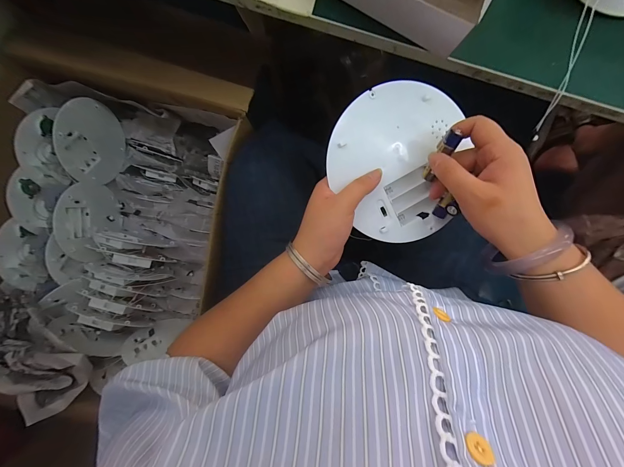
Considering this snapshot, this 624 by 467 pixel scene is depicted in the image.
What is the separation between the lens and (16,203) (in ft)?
1.484

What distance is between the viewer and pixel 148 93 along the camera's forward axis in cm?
43.6

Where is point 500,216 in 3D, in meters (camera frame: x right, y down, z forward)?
(0.148, -0.013, 0.217)

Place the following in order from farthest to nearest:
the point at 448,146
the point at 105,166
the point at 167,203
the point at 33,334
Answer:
the point at 167,203, the point at 105,166, the point at 33,334, the point at 448,146

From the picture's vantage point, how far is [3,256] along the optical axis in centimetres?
46.2

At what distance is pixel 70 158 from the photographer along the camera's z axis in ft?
1.511

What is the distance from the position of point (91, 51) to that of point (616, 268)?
93.1cm

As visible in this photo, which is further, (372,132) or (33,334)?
(33,334)

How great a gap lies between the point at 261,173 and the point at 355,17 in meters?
0.212

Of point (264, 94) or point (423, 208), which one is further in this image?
point (264, 94)

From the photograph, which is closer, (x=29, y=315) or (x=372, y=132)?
(x=372, y=132)

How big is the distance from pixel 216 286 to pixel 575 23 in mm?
521

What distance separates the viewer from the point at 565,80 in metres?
0.276

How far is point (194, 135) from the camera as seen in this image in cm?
56.0

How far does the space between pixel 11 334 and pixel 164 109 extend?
0.453 meters

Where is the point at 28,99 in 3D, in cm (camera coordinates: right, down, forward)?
(-44.0, -20.9, 43.0)

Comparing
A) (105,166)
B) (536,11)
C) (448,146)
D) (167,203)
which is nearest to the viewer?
(448,146)

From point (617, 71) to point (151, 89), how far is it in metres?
0.564

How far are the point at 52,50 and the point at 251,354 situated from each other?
0.516 meters

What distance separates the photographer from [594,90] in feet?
0.909

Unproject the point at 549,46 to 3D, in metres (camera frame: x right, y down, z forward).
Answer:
(0.235, -0.185, 0.274)

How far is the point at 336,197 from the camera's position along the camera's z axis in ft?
0.827

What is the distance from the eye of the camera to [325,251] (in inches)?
10.02
